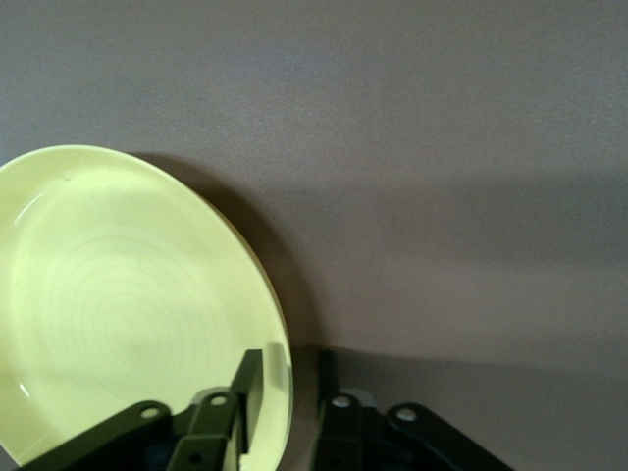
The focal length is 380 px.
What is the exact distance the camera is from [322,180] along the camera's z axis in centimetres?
14.5

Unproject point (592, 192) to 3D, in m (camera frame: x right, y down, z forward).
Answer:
(0.089, -0.014, 0.122)

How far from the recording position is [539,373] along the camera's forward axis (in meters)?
0.14

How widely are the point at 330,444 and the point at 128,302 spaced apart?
0.12 m

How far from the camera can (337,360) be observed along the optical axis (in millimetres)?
154

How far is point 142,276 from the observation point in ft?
0.55

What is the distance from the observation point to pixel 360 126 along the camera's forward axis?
0.14 metres

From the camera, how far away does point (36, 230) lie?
177mm

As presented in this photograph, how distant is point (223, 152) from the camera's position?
0.504 feet

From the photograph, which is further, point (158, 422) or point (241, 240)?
point (241, 240)

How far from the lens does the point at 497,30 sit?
4.73 inches

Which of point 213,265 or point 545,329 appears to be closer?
point 545,329

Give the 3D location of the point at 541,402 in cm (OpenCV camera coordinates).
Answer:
(8.3, 6.1, 13.8)

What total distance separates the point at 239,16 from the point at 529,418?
0.19m

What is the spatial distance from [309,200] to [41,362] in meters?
0.17

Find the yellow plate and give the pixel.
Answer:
[117, 294]

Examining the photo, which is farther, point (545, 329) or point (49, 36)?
point (49, 36)

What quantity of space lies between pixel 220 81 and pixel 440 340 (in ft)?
0.43
